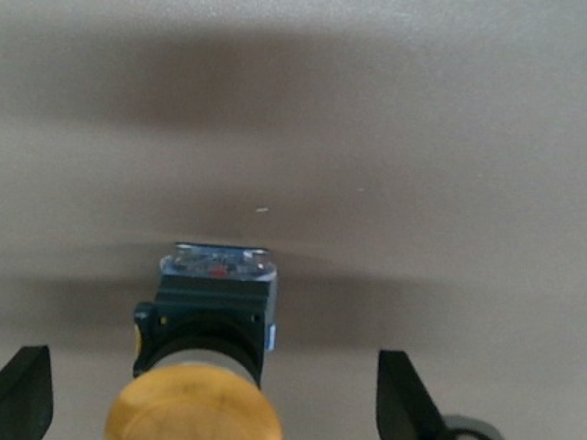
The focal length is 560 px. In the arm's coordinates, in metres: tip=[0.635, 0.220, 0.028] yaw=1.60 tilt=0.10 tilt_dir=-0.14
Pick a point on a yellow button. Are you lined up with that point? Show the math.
Yellow button: pixel (195, 434)
Spot straight below the gripper: (219, 364)
Gap right in the image: about -0.001 m
Gap up in the image: about 0.012 m (as if seen from straight overhead; perspective puts the point's pixel below the landing spot)
Image right, in the arm's axes = (cos(yaw), sin(yaw)) = (cos(1.60), sin(1.60)) = (-0.029, 1.000)
Image up, in the arm's axes = (-sin(yaw), cos(yaw)) = (-1.000, -0.029)
Move = gap right * image right + gap up * image up = -0.001 * (-0.029, 1.000) + 0.012 * (-1.000, -0.029) = (-0.012, -0.001) m
New position = tip + move = (0.635, 0.220) + (-0.012, -0.001) = (0.623, 0.219) m
Distance to move = sqrt((-0.012)^2 + (-0.001)^2) = 0.012 m
Lined up (within 0.02 m)? 0.012 < 0.02, so yes
